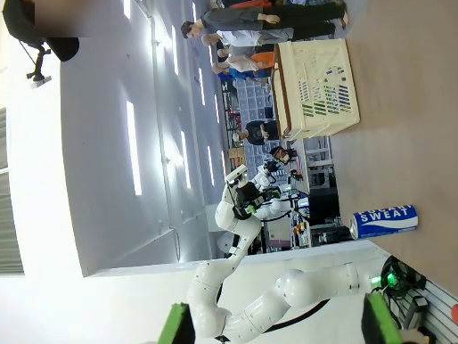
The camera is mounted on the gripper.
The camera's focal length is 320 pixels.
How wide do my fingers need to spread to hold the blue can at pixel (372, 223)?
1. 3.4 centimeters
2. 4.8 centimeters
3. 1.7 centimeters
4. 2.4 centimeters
2
